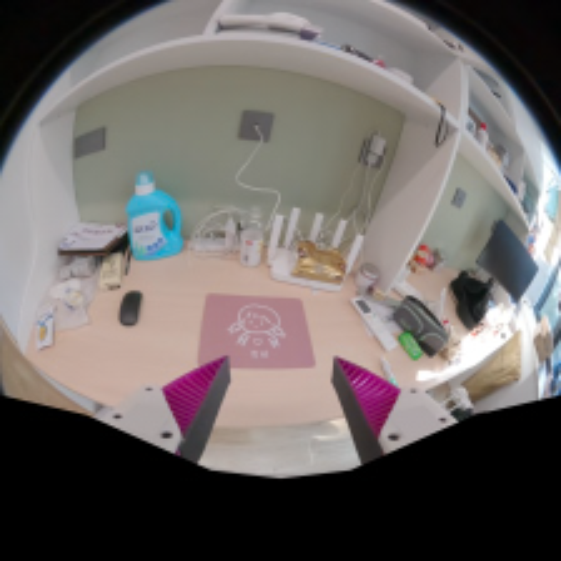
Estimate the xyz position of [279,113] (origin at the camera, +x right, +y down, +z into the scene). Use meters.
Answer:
(-0.004, -0.467, 0.486)

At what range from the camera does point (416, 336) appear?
53.9 centimetres

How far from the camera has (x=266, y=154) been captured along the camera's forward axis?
0.570 meters

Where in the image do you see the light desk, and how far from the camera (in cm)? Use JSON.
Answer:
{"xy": [151, 364], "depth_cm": 38.3}

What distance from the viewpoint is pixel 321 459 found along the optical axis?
836mm

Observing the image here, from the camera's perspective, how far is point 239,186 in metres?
0.632

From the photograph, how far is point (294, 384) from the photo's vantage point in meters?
0.426

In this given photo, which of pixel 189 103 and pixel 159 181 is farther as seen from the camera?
pixel 159 181

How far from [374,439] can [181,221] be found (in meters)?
0.769

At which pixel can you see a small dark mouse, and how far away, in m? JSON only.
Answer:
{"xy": [131, 309], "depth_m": 0.444}

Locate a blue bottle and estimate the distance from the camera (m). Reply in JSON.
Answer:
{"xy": [156, 221], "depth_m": 0.542}

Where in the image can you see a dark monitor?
(509, 256)

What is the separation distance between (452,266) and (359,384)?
1349 millimetres

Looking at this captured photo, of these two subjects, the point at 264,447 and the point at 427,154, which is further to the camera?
the point at 264,447

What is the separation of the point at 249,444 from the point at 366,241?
1093 millimetres

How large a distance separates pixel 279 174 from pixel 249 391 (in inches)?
23.39

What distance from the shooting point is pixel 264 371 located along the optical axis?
43.6 centimetres

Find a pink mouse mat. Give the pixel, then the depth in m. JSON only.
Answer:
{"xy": [256, 329], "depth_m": 0.513}

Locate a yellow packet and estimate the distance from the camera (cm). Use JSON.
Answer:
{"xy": [321, 259], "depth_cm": 62.2}

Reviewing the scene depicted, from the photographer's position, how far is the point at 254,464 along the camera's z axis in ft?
2.542

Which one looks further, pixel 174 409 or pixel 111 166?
pixel 111 166

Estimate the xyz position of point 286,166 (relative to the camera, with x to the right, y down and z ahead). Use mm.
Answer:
(18, -344, 604)

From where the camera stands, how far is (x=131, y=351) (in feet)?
1.270
